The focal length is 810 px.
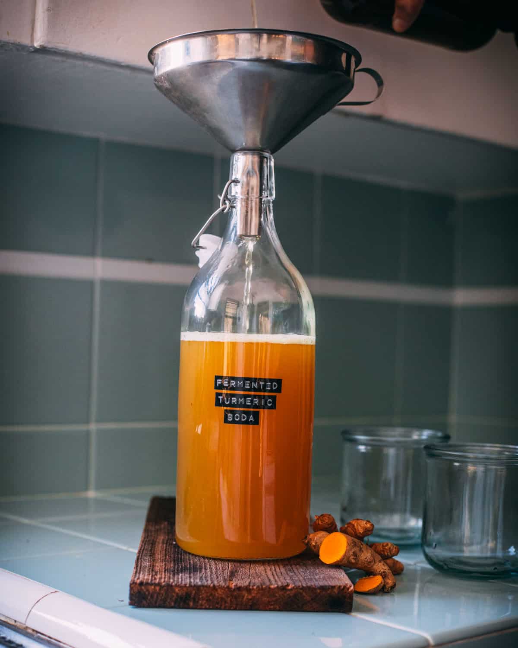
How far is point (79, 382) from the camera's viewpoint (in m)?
1.15

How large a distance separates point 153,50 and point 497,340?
969 millimetres

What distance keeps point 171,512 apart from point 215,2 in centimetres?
57

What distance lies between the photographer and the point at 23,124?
111 centimetres

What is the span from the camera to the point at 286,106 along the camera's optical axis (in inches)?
29.0

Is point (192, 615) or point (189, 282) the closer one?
point (192, 615)

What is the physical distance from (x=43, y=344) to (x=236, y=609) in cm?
59

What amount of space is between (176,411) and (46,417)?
20 cm

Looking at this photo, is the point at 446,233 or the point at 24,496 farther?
the point at 446,233

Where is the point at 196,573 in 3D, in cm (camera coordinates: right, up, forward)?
(-5, -21, 67)

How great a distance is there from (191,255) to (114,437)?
0.30 metres

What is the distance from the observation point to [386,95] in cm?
103

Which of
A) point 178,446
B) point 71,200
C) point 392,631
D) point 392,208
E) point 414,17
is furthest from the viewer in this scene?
point 392,208

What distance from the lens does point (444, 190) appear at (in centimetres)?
156

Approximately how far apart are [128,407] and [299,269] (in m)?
0.38

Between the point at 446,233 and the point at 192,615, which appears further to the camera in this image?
the point at 446,233

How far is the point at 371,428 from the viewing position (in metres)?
0.99

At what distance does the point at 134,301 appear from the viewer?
120 cm

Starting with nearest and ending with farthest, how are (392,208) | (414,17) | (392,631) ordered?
(392,631) → (414,17) → (392,208)

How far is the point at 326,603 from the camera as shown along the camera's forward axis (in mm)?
651

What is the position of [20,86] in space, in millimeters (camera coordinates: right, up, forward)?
(-276, 275, 938)

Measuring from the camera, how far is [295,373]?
744 millimetres

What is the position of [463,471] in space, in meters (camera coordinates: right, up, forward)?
(0.19, -0.14, 0.76)
